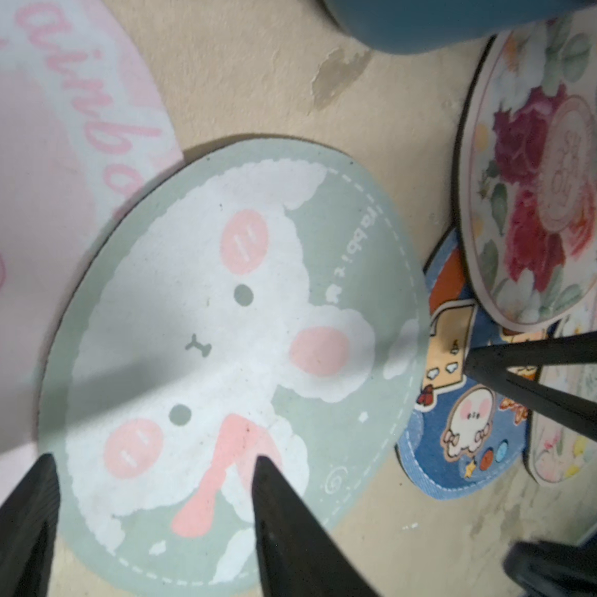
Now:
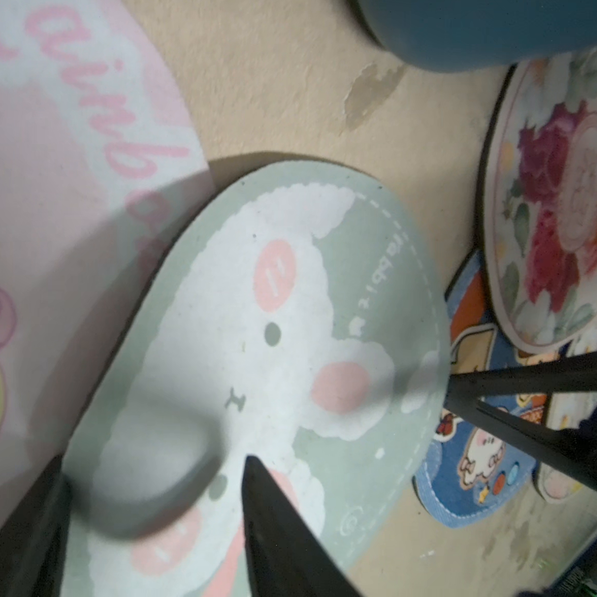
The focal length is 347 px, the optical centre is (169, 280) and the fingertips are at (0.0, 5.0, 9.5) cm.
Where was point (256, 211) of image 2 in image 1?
[223, 184]
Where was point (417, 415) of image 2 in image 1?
[399, 382]
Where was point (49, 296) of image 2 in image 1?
[33, 253]
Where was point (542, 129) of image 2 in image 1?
[518, 112]
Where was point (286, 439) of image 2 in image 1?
[263, 394]
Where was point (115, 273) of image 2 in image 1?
[93, 237]
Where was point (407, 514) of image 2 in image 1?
[389, 483]
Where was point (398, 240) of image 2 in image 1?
[372, 213]
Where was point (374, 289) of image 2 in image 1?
[349, 259]
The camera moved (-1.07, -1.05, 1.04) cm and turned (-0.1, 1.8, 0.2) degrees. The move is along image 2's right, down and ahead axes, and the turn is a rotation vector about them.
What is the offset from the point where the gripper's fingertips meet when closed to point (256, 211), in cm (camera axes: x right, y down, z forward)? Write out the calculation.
Match in image 1: (223, 184)
Lens distortion: small
Corrected for the turn = (223, 184) rotated by (0.1, -1.8, -0.2) degrees = (212, 184)
Shift in x = 212 − 256 = -44 px
Pixels from centre = 212 − 169 = 43 px
Depth = (focal length × move right − pixels from centre × move ahead) ÷ shift = (347 × (-1.07) − 43 × 1.04) ÷ (-44) = (-371.29 − 44.72) ÷ (-44) = -416.01 ÷ (-44) = 9.5 cm
Right of the camera ≈ 2.4 cm
Down from the camera ≈ -1.7 cm
From the fingertips = (right, down, depth) − fingertips = (2.4, -1.7, 9.5) − (0.0, 5.0, 9.5) = (2.4, -6.7, 0.0) cm
Between the fingers? no
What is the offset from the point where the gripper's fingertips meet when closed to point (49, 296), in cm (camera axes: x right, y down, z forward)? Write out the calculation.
Match in image 1: (33, 253)
Lens distortion: small
Corrected for the turn = (33, 253) rotated by (0.1, -1.8, -0.2) degrees = (20, 253)
Shift in y = 253 − 296 = -43 px
Pixels from centre = 253 − 280 = -27 px
Depth = (focal length × move down − pixels from centre × move ahead) ÷ shift = (347 × (-1.05) − (-27) × 1.04) ÷ (-43) = (-364.35 − (-28.08)) ÷ (-43) = -336.27 ÷ (-43) = 7.8 cm
Right of the camera = (x − centre x) × depth ÷ focal length = (49 − 169) × 7.8 ÷ 347 = -2.7 cm
Down from the camera = (y − centre y) × depth ÷ focal length = (296 − 280) × 7.8 ÷ 347 = 0.4 cm
From the fingertips = (right, down, depth) − fingertips = (-2.7, 0.4, 7.8) − (0.0, 5.0, 9.5) = (-2.7, -4.6, -1.7) cm
Between the fingers? no
